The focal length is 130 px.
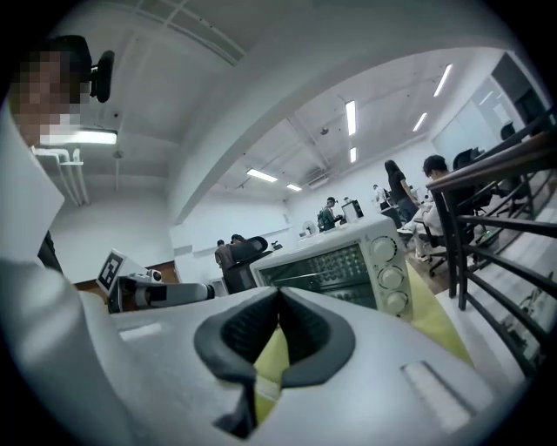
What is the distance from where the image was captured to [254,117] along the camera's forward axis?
1.063 metres

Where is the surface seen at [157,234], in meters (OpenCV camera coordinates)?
(-2.467, 0.238, 2.100)

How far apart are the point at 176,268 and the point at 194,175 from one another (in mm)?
1876

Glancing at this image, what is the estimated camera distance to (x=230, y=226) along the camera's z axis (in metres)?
3.607

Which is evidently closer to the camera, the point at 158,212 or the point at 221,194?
the point at 158,212

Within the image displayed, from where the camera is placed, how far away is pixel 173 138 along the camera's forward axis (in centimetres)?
168.1

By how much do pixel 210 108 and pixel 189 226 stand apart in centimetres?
238.7

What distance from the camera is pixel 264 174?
341.9 centimetres

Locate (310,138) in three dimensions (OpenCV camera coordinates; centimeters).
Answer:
(83.5, -230.6, 320.5)

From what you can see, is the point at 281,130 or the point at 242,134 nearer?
the point at 242,134

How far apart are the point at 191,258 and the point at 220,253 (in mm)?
847

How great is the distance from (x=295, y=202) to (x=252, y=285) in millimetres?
5190

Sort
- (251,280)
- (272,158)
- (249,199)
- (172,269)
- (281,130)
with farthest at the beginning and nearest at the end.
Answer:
(249,199) > (272,158) > (281,130) > (172,269) > (251,280)

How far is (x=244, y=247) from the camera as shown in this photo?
0.959 metres

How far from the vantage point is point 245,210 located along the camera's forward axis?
168.54 inches

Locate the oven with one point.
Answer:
(348, 258)

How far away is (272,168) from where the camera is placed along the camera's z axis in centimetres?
400.4

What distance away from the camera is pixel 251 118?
1.086 metres
